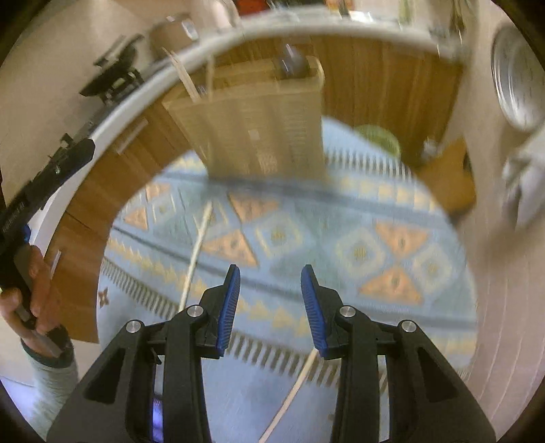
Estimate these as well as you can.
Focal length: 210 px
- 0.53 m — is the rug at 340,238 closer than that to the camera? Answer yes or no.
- yes
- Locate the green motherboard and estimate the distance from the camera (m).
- I'd need a view that shows the green motherboard, and this one doesn't.
